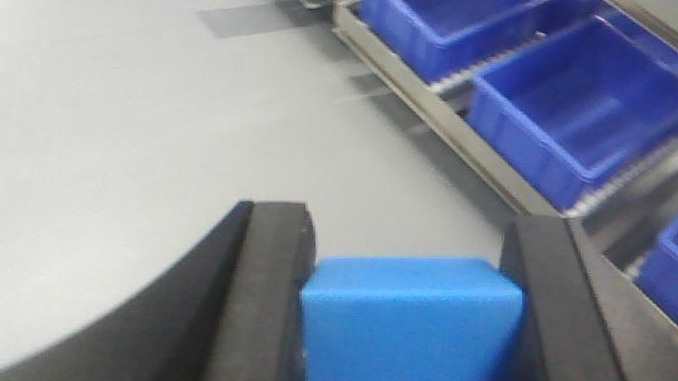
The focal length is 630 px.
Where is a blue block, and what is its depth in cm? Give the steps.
Pixel: (409, 337)
Endpoints: (307, 355), (511, 355)
Span in the image = 511 - 307 = 204 px
Physical span ~ 3.2 cm
Depth = focal length * physical span / span in the image = 630 * 3.2 / 204 = 9.9 cm
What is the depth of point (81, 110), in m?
1.48
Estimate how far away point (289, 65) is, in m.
1.75
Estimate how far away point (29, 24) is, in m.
1.64
